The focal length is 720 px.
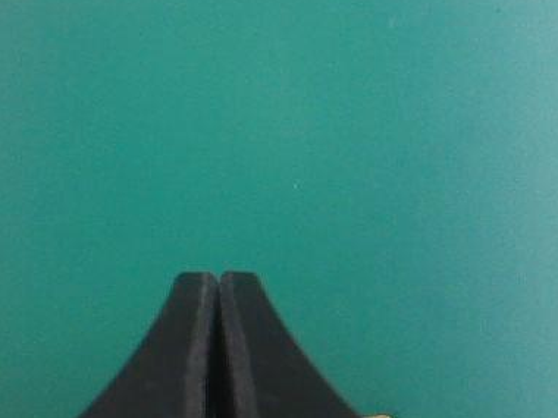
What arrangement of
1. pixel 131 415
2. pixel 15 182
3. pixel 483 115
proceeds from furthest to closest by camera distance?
pixel 15 182 → pixel 483 115 → pixel 131 415

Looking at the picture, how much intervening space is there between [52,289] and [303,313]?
164 mm

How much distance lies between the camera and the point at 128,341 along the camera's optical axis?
39.4 cm

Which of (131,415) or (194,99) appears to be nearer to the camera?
(131,415)

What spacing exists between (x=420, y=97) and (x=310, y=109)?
0.188 feet

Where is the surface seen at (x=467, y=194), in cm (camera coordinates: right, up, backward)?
(7.6, 0.7, -30.6)

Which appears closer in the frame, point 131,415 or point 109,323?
point 131,415

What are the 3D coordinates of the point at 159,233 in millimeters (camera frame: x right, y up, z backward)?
(-66, -14, -398)

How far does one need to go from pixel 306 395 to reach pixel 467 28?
0.869 feet

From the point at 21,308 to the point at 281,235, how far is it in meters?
0.177

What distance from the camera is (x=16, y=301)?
0.433 meters

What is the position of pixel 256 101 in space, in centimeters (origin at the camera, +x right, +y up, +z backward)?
(-1.2, 5.6, -37.9)

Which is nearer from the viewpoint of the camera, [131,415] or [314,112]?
[131,415]

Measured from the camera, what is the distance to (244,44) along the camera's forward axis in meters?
0.389

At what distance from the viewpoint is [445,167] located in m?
0.313

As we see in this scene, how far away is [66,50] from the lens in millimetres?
458

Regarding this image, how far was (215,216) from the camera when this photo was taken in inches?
15.04

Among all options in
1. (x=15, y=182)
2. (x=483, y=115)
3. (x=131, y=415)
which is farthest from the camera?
(x=15, y=182)

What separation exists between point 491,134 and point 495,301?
6.7 cm

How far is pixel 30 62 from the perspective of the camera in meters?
0.474

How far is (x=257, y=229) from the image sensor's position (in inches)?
14.38

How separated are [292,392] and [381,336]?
0.779ft

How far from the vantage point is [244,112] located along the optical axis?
1.253 feet
